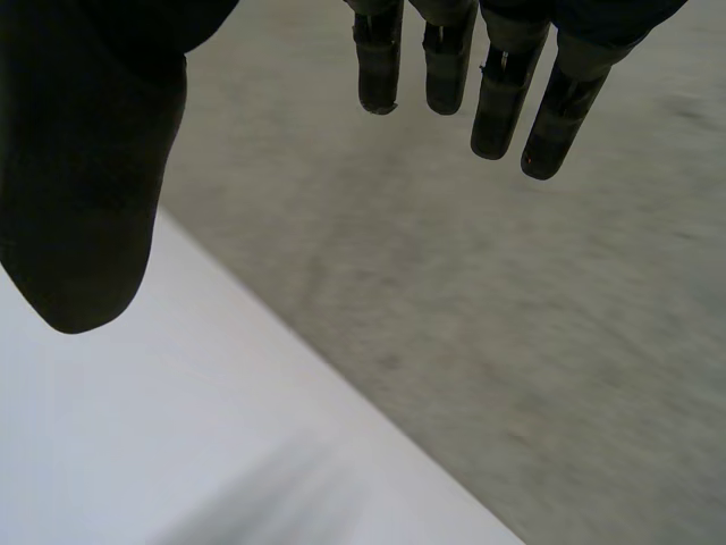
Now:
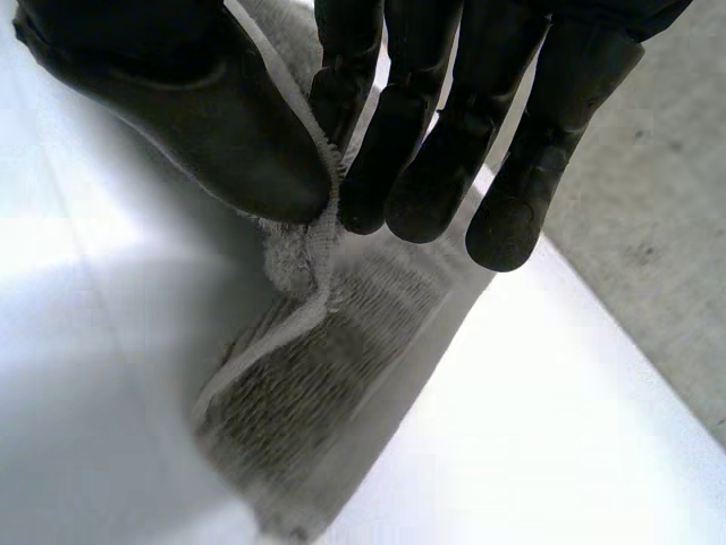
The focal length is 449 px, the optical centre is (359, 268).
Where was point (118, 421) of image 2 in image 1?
out of view
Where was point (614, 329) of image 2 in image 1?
[382, 426]
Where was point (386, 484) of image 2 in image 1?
out of view
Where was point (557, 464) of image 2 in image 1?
out of view
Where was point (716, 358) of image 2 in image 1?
[452, 428]
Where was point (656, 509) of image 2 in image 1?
out of view
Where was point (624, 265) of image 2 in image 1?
[380, 372]
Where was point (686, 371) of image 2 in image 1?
[438, 443]
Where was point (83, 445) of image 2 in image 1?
out of view
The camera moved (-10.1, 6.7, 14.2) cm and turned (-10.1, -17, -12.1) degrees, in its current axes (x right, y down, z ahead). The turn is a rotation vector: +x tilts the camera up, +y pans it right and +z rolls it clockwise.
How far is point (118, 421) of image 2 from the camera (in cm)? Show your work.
Same point in image 1: out of view, so can't triangulate
Depth ≈ 20.8 cm
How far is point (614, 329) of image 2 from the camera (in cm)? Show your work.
Same point in image 1: (382, 426)
Lens distortion: small
Without the rotation = (382, 426) rotated by (10.1, 17, 12.1) degrees = (490, 362)
Disparity in x = 490 - 614 = -124 px
Pixels from centre = 490 - 359 = 131 px
Depth = (focal length × move right - pixels from centre × move ahead) / disparity = (449 × (-10.1) - 131 × 14.2) / (-124) = (-4534.9 - 1860.2) / (-124) = -6395.1 / (-124) = 51.6 cm
